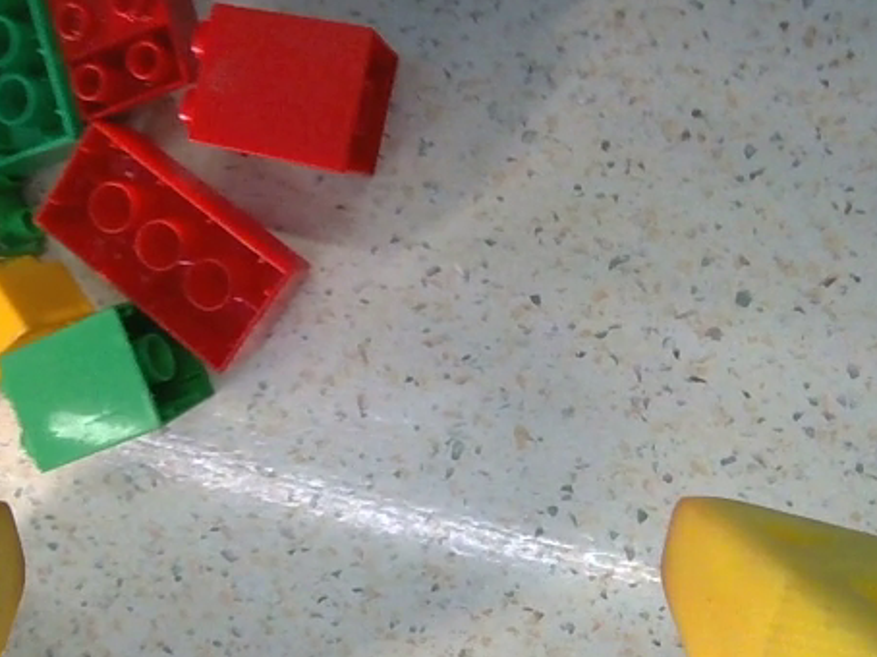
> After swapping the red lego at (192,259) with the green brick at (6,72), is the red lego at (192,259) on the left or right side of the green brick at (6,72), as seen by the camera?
Left
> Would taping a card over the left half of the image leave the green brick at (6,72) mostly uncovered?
No
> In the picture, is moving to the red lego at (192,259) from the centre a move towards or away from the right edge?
Away from
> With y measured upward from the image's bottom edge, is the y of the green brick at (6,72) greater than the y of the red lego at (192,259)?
Yes
